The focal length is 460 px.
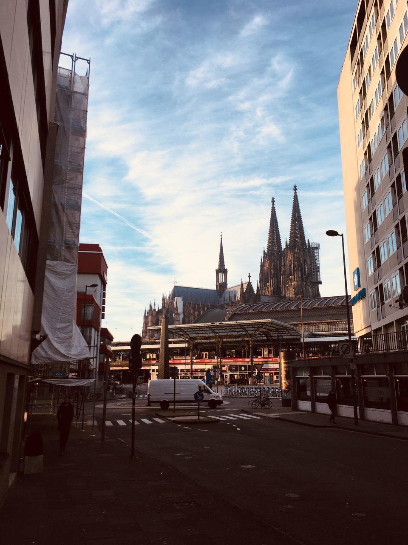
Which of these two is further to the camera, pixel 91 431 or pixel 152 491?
pixel 91 431

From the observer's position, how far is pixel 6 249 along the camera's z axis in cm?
747

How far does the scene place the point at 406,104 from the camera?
88.2 feet

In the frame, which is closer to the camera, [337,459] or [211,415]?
[337,459]

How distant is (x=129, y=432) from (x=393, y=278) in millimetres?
20078

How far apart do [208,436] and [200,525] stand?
1238cm

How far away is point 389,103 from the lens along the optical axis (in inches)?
1209

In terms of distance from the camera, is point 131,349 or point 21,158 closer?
point 21,158

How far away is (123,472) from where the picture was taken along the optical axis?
11148 millimetres

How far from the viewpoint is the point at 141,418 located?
27703mm

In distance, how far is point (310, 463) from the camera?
1273 cm

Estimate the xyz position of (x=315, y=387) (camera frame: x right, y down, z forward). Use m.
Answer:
(7.49, 7.69, 30.58)

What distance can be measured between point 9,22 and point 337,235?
76.9 feet

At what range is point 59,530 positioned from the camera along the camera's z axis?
6797 millimetres

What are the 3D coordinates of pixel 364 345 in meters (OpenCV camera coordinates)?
(12.97, 5.91, 37.03)

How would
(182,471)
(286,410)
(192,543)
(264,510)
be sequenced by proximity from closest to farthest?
(192,543) → (264,510) → (182,471) → (286,410)

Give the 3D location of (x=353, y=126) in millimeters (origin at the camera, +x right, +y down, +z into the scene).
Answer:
(13461, -13079, 41062)

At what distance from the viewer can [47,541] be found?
6332mm

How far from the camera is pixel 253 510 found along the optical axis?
8.02m

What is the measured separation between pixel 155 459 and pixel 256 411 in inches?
782

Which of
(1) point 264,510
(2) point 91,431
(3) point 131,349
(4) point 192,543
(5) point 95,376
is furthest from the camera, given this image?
(5) point 95,376

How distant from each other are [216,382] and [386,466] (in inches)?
2619

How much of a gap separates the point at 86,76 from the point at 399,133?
2216cm
